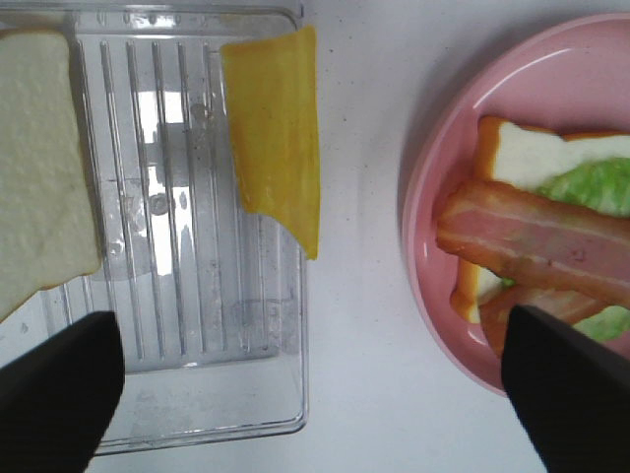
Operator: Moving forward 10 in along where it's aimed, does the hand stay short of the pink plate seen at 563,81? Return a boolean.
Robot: False
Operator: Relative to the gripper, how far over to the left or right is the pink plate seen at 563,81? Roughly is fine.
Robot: For the pink plate seen at 563,81: 0.13 m to the right.
